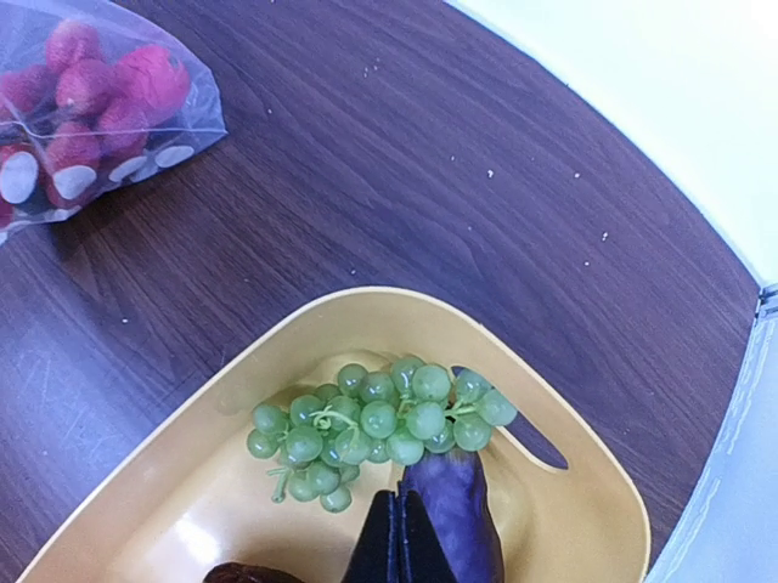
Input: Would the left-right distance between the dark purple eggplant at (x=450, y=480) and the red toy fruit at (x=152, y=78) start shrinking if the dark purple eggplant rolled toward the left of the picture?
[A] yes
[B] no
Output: A
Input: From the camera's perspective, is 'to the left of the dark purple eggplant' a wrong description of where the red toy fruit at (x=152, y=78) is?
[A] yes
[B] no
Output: B
